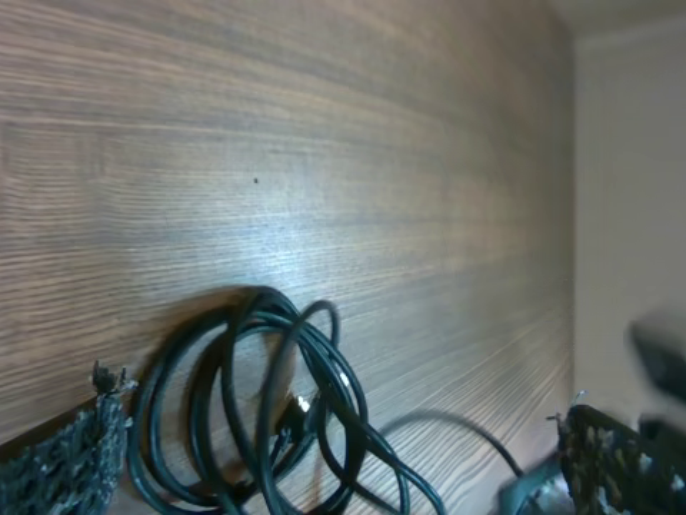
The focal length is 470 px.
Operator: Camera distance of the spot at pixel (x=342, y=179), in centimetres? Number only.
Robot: 33.5
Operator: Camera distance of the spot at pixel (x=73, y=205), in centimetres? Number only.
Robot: 19.5
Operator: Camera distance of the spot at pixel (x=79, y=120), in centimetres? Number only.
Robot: 19.7
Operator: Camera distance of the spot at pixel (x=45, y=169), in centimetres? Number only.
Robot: 18.7
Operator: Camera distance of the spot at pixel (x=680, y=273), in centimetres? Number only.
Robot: 80.4
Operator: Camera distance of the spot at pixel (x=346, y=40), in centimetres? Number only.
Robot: 33.6
